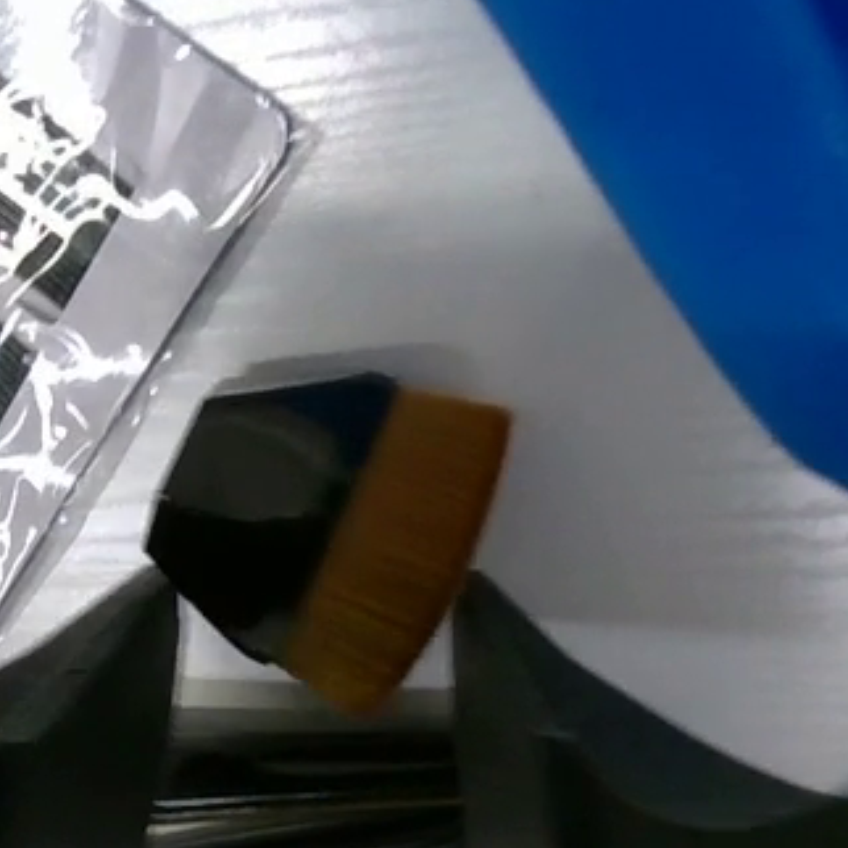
Give the horizontal offset in the image from the fingertips to the long brush handles seen at (277, 825). Answer in cm. Answer: 0.6 left
